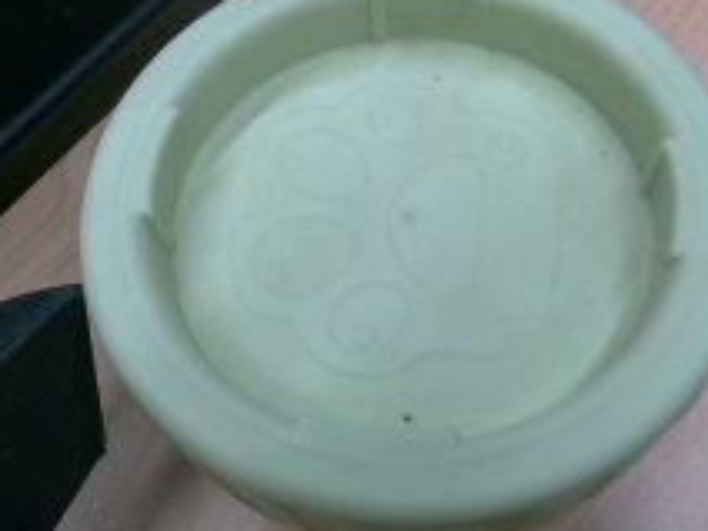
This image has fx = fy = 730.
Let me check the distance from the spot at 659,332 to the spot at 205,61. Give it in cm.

5.9

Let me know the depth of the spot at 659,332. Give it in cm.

7.0

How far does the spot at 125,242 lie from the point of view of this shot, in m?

0.077

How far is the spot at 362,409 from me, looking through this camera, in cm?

7.6

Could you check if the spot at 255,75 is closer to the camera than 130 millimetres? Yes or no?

yes

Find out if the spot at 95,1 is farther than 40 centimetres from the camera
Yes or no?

no

